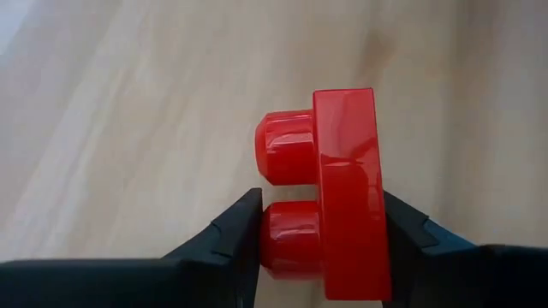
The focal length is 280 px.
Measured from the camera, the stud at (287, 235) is 81 millimeters away.
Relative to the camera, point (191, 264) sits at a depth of 43 millimeters.
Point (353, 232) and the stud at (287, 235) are 19 millimeters apart.
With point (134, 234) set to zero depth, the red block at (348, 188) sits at -43 millimeters.
